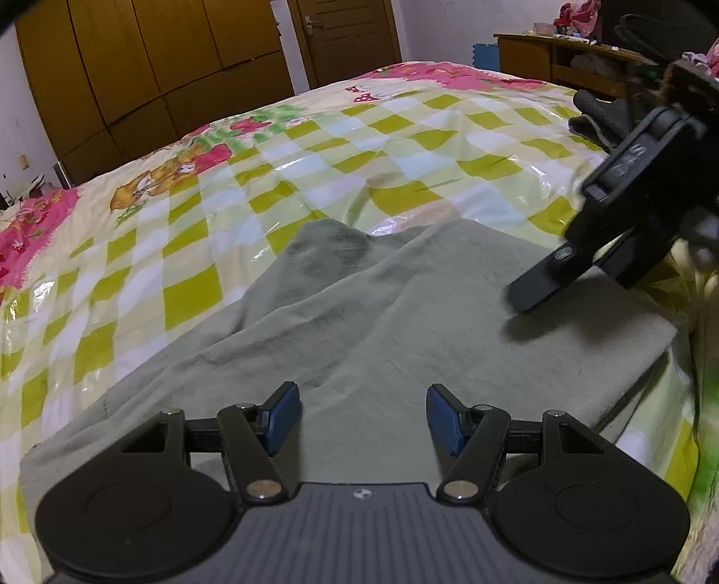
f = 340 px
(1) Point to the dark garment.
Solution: (598, 121)
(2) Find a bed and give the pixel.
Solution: (315, 148)
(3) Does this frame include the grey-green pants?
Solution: yes
